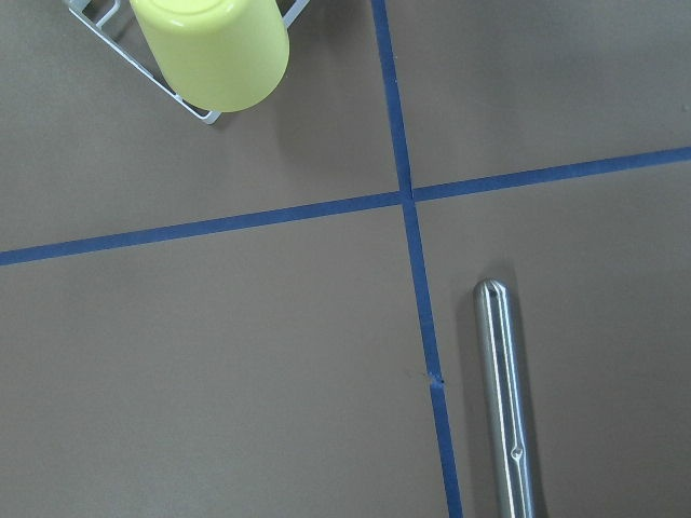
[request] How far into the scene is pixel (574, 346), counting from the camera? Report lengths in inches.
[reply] The depth is 14.2 in.
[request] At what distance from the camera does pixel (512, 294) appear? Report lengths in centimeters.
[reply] The depth is 36.2 cm.
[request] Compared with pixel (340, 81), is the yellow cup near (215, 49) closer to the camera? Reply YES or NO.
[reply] YES
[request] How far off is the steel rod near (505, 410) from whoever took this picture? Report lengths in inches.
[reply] It's about 14.1 in away.
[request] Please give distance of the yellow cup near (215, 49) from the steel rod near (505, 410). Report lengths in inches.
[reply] Somewhere around 11.7 in.
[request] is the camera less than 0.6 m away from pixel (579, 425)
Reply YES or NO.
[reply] YES
